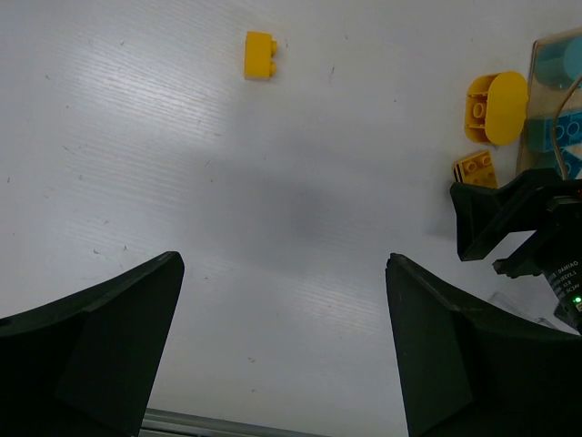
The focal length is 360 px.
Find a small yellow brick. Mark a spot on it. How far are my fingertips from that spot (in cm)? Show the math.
Where the fingertips would meet: at (276, 261), depth ~ 14.9 cm
Small yellow brick: at (259, 55), depth ~ 27.2 cm
Ahead = object depth - fingertip depth = 27.2 - 14.9 = 12.3 cm
Right of the fingertips ~ -1.8 cm
Down from the fingertips ~ -14.4 cm
Straight-line distance = sqrt(ahead**2 + right**2 + down**2) = sqrt(12.3**2 + (-1.8)**2 + (-14.4)**2) = 19.0 cm
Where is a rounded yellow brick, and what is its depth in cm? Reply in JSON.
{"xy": [496, 105], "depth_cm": 31.2}
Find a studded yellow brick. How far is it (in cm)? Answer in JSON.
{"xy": [477, 169], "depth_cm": 34.3}
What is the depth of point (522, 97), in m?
0.314
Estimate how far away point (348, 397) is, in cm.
41.5
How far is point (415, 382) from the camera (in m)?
0.106
